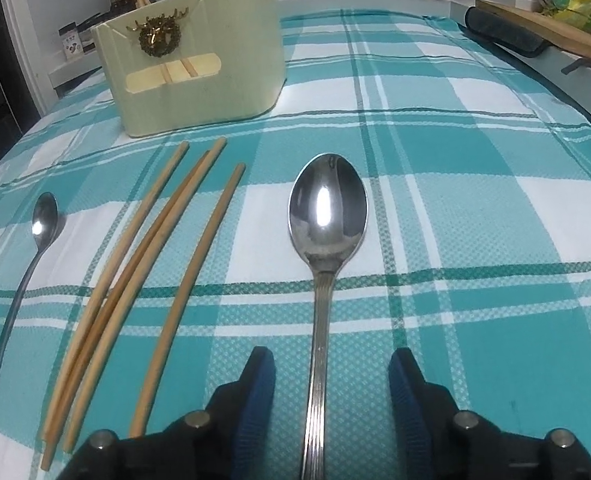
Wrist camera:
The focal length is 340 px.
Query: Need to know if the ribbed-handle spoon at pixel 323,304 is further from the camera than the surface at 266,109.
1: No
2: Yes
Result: 1
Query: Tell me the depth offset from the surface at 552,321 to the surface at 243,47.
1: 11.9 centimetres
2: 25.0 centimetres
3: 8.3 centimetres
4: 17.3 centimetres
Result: 1
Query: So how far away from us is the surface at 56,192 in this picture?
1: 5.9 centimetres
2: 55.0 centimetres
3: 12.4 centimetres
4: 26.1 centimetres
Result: 4
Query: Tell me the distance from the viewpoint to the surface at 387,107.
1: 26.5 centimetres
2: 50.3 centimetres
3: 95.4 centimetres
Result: 1
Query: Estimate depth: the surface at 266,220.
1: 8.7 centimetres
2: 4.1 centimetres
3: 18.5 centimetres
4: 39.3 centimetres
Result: 3
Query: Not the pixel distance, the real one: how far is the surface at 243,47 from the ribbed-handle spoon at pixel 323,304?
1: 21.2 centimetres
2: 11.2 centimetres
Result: 1
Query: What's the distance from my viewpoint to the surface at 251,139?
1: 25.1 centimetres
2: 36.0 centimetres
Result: 1
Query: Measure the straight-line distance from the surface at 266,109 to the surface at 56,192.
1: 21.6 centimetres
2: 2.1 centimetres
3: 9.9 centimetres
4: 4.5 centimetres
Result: 1
